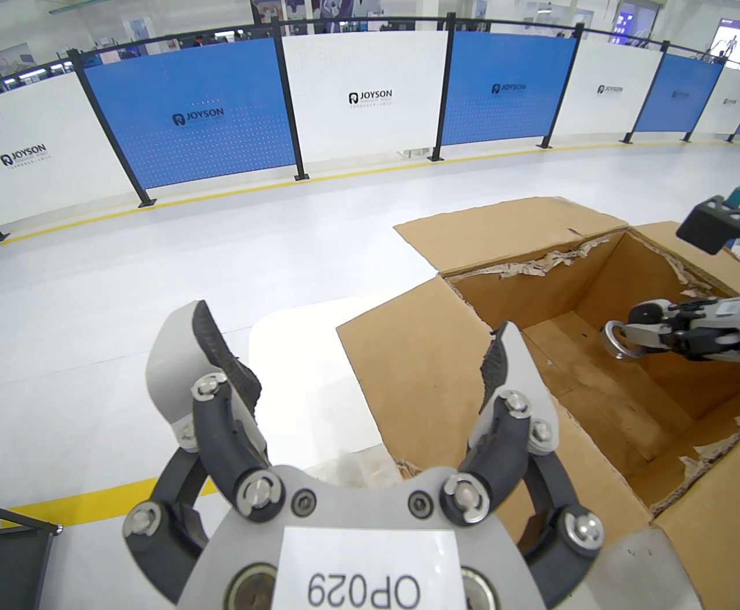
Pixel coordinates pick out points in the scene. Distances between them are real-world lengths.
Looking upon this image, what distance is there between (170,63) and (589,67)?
4.10 metres

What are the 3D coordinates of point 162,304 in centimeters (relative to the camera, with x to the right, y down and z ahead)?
(-108.3, -3.4, 149.8)

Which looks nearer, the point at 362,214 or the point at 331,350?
the point at 331,350

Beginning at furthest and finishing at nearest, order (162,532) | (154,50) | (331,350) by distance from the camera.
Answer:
(154,50) → (331,350) → (162,532)

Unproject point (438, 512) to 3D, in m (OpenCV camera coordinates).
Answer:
(0.019, 0.048, 0.065)

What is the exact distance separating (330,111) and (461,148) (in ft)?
5.07

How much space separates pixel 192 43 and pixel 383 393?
290.3 cm

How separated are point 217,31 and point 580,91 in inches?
147.57

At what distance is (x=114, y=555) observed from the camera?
76.5 cm

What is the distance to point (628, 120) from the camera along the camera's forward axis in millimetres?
3302

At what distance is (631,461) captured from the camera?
0.29 metres

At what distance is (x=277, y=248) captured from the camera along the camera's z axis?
1.82m

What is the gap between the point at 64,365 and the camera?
1244 millimetres

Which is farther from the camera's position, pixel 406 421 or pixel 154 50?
pixel 154 50

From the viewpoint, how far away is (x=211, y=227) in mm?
2073

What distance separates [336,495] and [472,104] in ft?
11.81

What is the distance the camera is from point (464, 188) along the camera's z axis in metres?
2.44

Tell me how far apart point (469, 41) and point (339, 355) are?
3.09 metres

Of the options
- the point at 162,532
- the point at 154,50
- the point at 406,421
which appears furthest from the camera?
the point at 154,50

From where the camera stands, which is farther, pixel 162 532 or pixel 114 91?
pixel 114 91

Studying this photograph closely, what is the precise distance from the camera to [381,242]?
1834mm

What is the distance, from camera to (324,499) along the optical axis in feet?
0.22

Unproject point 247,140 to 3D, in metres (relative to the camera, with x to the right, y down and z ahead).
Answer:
(-0.983, -1.513, 2.401)
